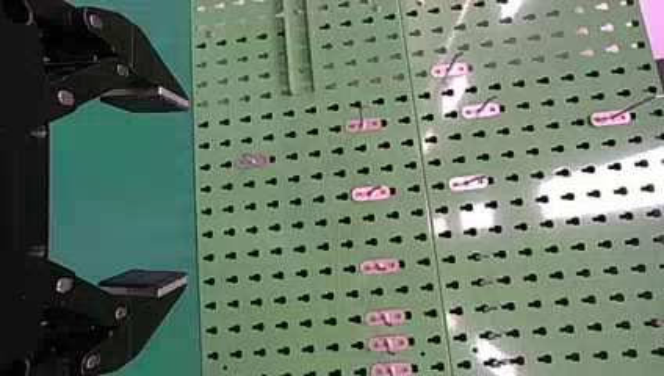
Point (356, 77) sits 79 cm from the camera.
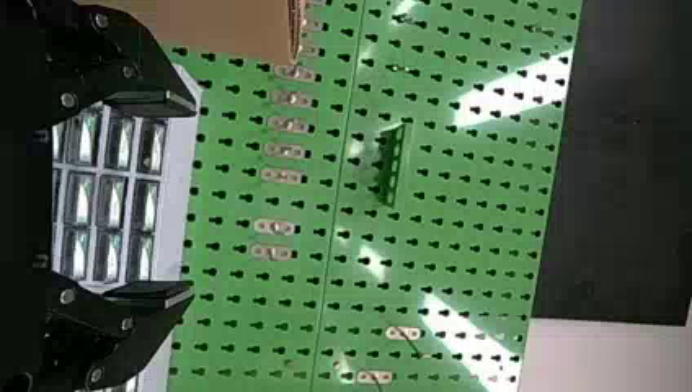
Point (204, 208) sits 69 cm from the camera.
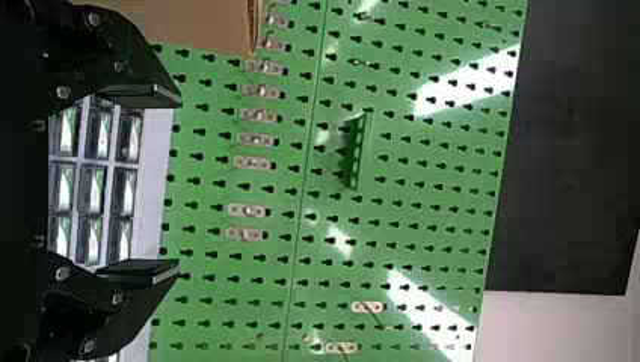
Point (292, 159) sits 73 cm from the camera.
